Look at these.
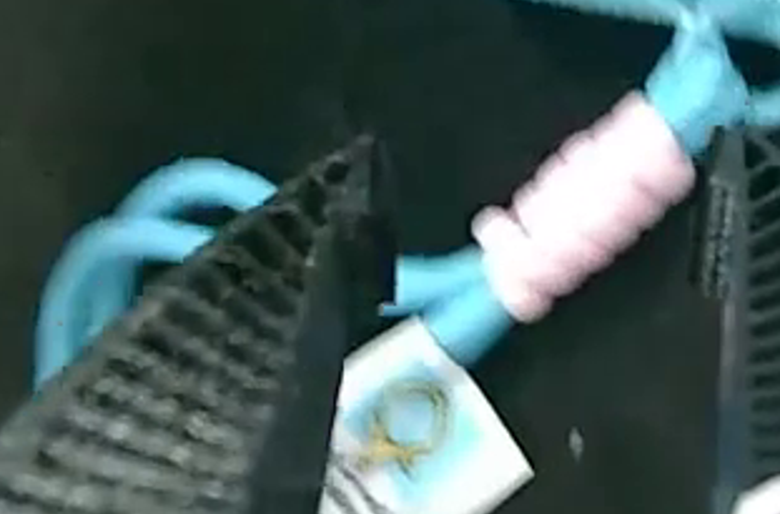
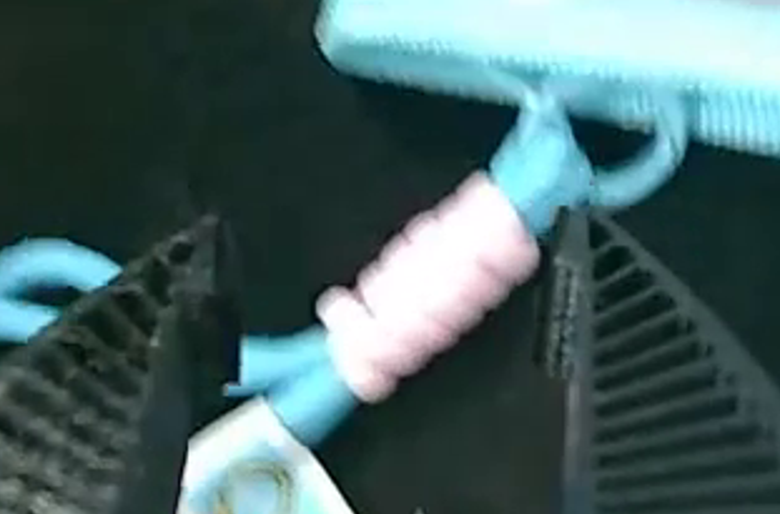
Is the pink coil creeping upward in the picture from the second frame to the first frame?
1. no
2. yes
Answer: 2
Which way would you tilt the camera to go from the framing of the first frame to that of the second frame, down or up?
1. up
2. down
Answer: 1
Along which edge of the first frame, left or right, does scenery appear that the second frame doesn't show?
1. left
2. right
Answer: 1
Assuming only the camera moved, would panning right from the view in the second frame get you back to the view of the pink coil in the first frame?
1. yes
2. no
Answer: 2
